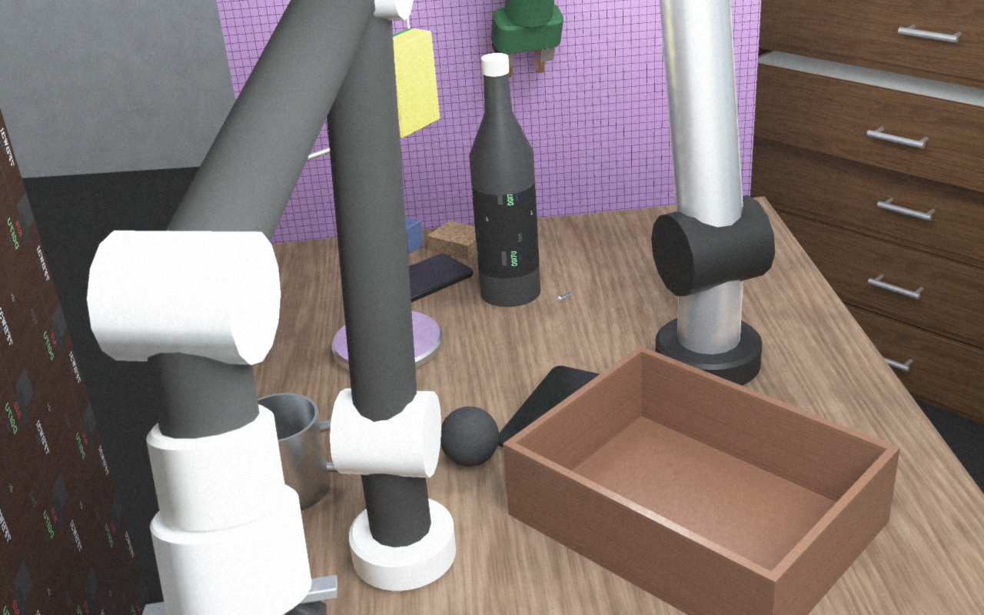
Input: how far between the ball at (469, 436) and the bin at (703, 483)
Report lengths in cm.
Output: Roughly 22.4 centimeters in a straight line.
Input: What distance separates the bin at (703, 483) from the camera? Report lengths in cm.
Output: Roughly 102.0 centimeters.
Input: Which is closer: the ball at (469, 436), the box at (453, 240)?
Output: The ball is in front.
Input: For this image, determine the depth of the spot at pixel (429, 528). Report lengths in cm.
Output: Looks like 94.1 centimeters.
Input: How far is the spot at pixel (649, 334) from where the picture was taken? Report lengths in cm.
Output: Roughly 126.1 centimeters.
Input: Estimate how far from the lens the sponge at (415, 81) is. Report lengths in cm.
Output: 115.0 centimeters, roughly.
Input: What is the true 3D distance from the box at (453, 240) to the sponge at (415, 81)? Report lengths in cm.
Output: The distance is about 34.3 centimeters.
